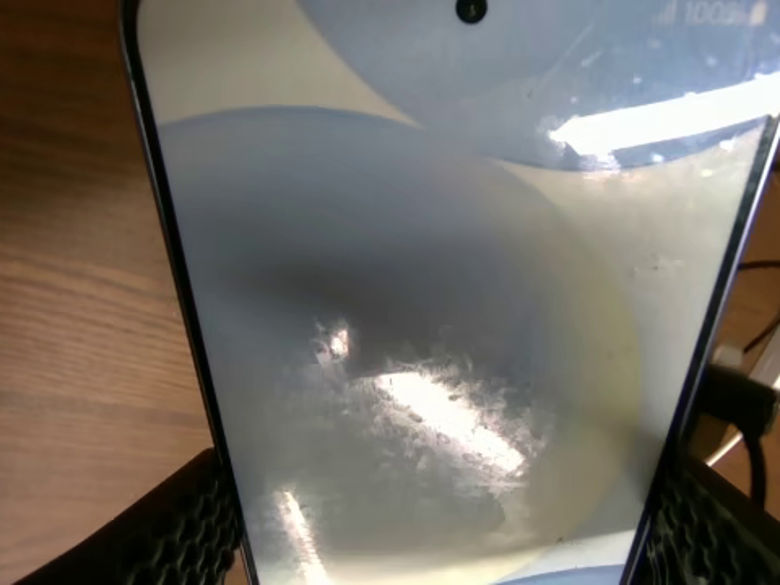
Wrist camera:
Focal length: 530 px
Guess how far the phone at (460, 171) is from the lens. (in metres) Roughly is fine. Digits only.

0.06

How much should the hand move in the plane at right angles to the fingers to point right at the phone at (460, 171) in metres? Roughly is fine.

0.00 to the right / 0.06 up

